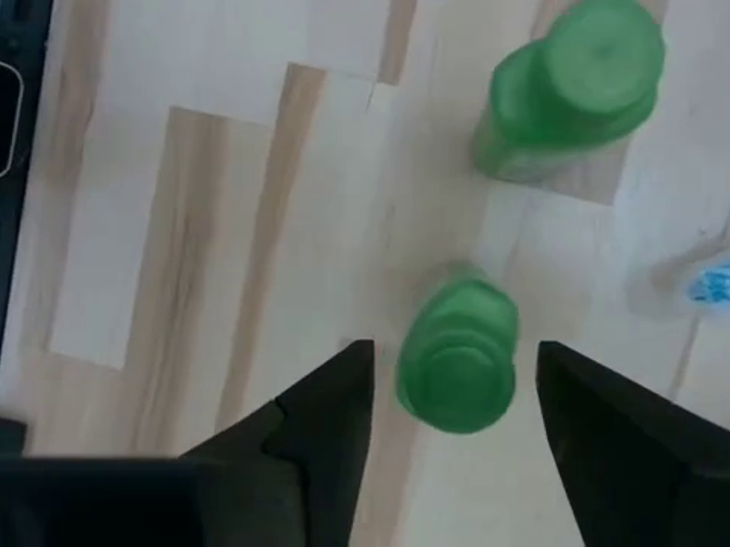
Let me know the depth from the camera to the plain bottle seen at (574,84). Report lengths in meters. 0.085 m
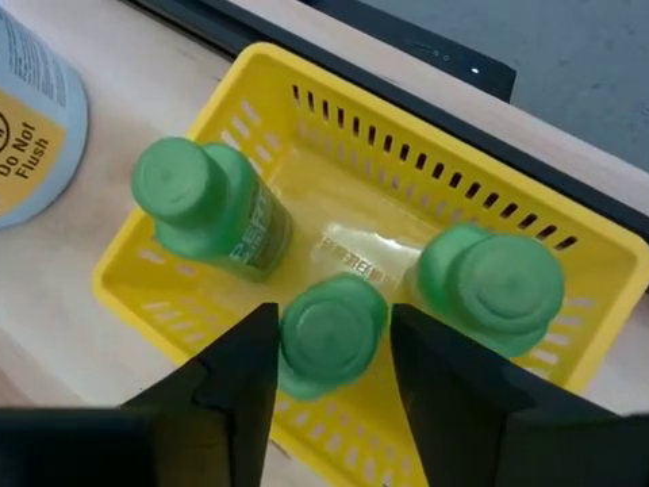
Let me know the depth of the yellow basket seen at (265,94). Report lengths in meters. 0.177 m
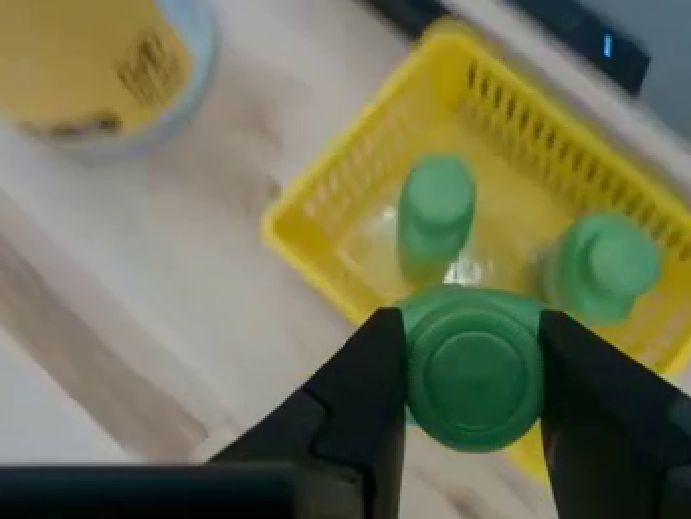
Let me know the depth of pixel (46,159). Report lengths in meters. 0.317 m
